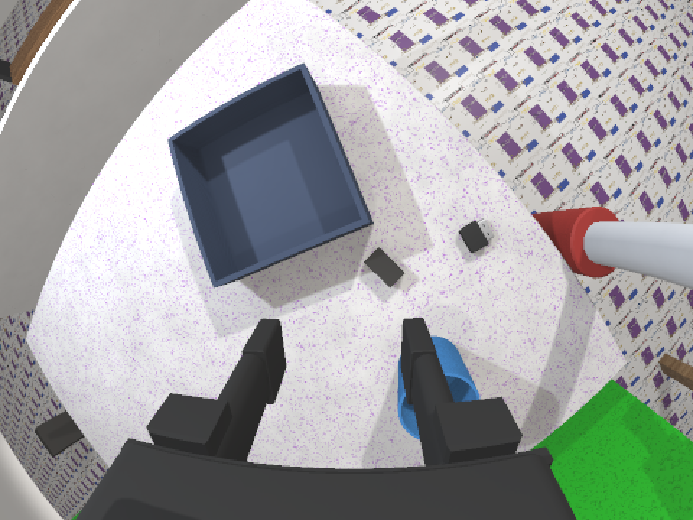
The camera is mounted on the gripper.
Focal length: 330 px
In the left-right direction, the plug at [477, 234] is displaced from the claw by 140 millimetres right.
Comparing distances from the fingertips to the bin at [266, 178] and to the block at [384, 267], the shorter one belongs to the block.
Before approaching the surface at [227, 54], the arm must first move 183 millimetres left and 252 millimetres up.
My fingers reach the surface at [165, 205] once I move 271 millimetres left, 36 millimetres up and 286 millimetres forward.
